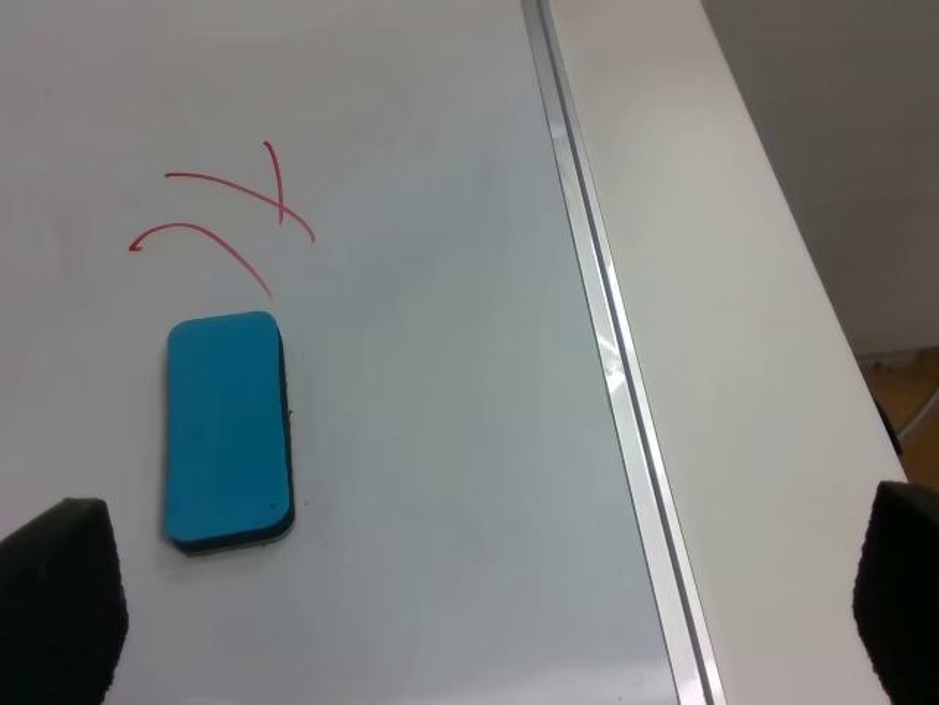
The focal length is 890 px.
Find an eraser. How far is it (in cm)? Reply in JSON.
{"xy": [223, 429], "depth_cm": 39.8}
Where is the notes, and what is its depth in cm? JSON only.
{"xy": [280, 200], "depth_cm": 52.1}
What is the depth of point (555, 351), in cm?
45.8
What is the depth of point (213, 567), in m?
0.380
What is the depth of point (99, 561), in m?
0.112
